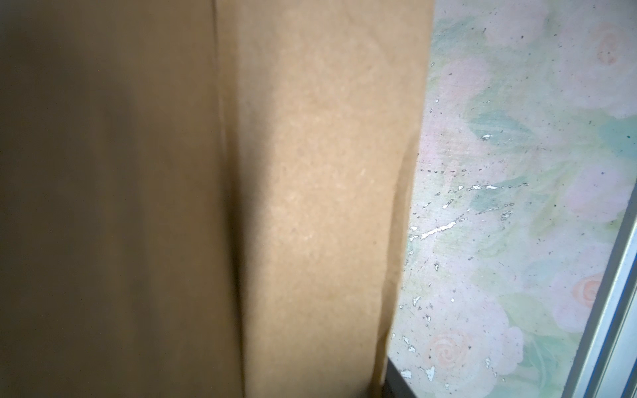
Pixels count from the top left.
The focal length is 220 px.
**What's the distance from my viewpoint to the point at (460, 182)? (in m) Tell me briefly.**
I'd estimate 0.201 m.

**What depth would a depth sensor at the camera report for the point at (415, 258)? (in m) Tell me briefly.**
0.217 m.

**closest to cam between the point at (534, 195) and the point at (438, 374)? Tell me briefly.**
Going with the point at (534, 195).

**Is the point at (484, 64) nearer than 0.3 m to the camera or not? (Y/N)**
Y

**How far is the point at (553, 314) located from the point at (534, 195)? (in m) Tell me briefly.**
It's about 0.107 m.

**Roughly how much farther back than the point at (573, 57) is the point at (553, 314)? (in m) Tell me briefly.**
My estimate is 0.030 m.

